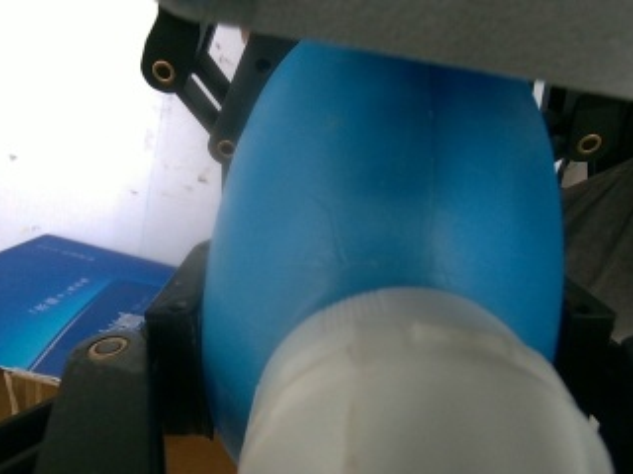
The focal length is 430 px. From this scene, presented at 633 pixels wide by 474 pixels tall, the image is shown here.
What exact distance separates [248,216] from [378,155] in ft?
0.09

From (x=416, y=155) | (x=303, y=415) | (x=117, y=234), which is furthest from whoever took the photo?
(x=117, y=234)

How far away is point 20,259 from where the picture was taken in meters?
0.30

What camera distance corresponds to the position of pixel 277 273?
0.08 metres

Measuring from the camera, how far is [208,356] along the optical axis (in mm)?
85

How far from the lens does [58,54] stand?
12.37 inches

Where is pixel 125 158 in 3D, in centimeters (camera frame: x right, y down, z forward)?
(-15.1, -6.2, 33.6)

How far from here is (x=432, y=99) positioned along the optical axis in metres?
0.08

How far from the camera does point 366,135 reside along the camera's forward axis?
2.97 inches

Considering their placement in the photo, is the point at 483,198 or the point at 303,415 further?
the point at 483,198

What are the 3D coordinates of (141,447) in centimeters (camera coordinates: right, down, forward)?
(-2.4, 2.9, 5.8)

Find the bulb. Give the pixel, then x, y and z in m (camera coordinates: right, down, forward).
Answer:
(378, 198), at (0.011, -0.007, 0.074)

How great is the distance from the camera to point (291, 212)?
7.7 centimetres

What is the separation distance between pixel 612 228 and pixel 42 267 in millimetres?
506

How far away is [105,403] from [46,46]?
0.34 meters

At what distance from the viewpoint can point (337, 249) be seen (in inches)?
2.90

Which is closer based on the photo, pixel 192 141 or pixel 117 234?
pixel 192 141

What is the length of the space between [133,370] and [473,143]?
7.2 cm

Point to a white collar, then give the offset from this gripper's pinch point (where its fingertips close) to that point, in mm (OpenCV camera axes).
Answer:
(418, 394), offset (3, 13, -59)
